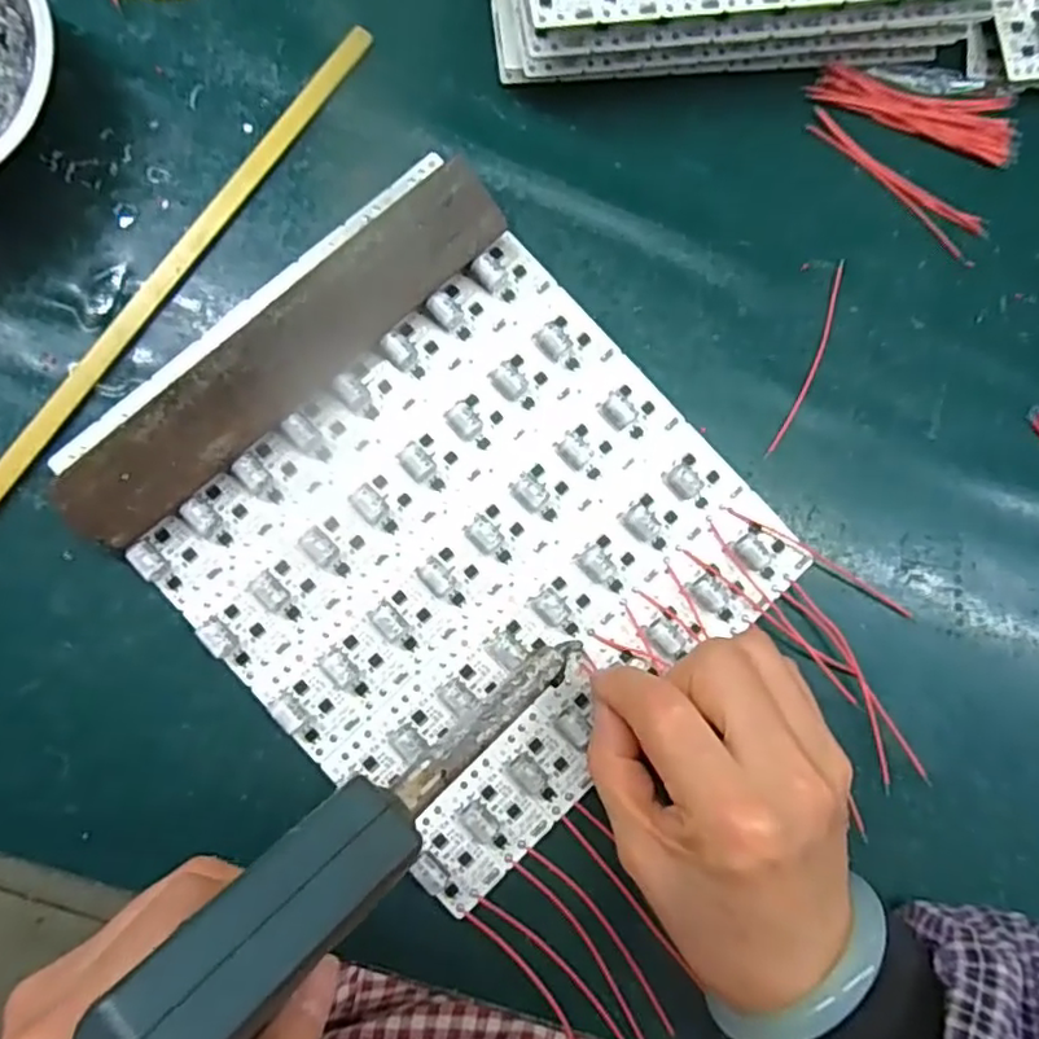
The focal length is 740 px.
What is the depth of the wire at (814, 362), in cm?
32.3
